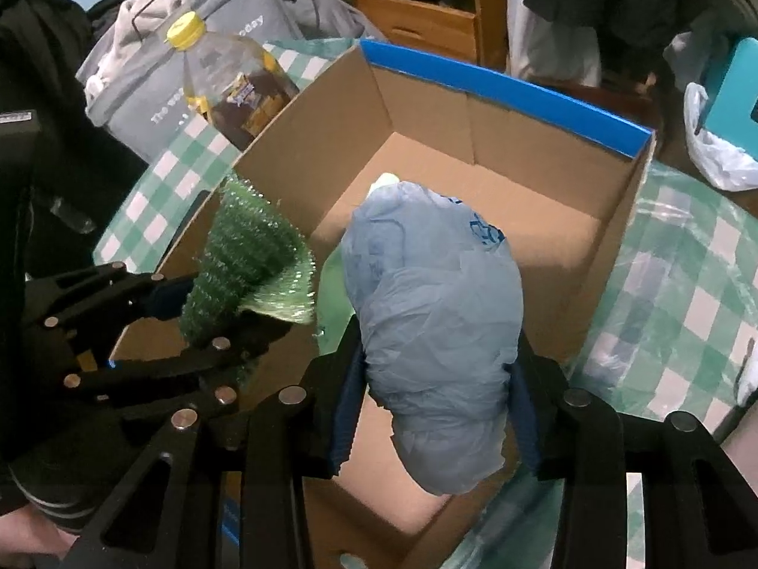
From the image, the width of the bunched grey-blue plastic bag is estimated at 1.8 inches.
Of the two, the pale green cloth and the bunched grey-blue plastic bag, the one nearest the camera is the bunched grey-blue plastic bag.
